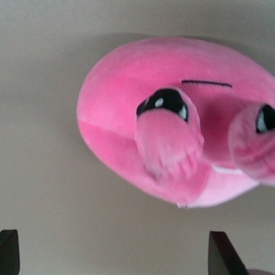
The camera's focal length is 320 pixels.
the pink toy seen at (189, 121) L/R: right
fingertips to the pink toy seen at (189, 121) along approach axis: 13 millimetres
